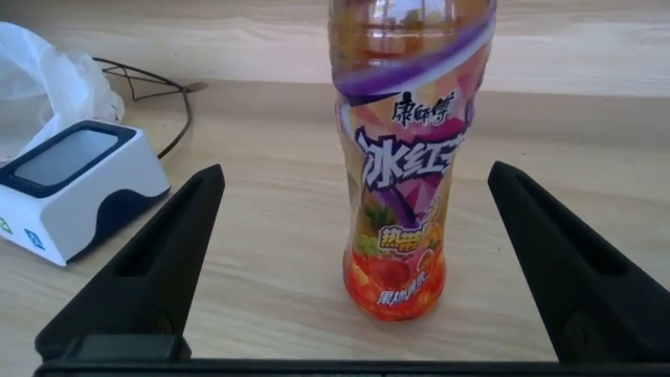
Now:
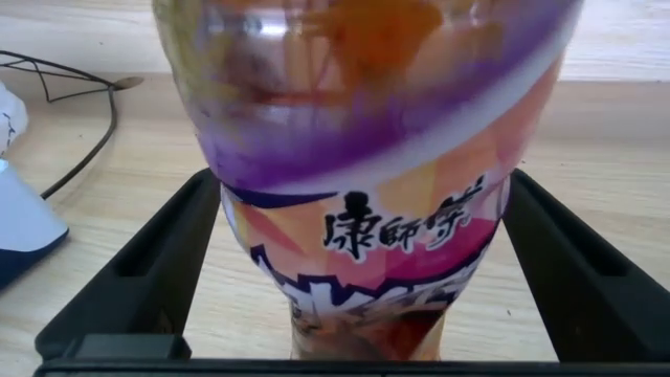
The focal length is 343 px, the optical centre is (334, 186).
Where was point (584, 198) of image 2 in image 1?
[570, 179]
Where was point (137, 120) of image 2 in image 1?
[208, 115]
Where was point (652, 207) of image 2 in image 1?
[624, 187]
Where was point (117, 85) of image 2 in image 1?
[187, 88]
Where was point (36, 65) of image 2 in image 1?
[125, 71]
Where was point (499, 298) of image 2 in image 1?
[494, 241]
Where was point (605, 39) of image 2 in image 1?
[602, 58]
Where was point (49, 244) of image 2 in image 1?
[158, 196]
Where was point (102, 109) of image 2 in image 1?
[178, 106]
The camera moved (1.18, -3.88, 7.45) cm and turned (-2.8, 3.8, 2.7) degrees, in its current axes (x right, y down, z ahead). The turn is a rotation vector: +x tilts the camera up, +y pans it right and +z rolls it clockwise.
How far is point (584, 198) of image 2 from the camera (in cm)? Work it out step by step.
Same point in image 1: (570, 179)
Lens distortion: small
Without the rotation = (570, 179) rotated by (2.8, -3.8, -2.7) degrees = (538, 153)
Disparity in x = 538 - 584 = -46 px
Pixels from centre = 538 - 334 = 204 px
Depth = (focal length * move right - pixels from centre * move ahead) / disparity = (343 * 1.18 - 204 * 7.45) / (-46) = (404.74 - 1519.8) / (-46) = -1115.06 / (-46) = 24.2 cm
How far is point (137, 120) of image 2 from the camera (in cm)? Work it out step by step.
Same point in image 1: (208, 115)
Lens distortion: small
Without the rotation = (208, 115) rotated by (2.8, -3.8, -2.7) degrees = (176, 102)
Disparity in x = 176 - 137 = 39 px
Pixels from centre = 176 - 334 = -158 px
Depth = (focal length * move right - pixels from centre * move ahead) / disparity = (343 * 1.18 - (-158) * 7.45) / 39 = (404.74 - (-1177.1)) / 39 = 1581.84 / 39 = 40.6 cm
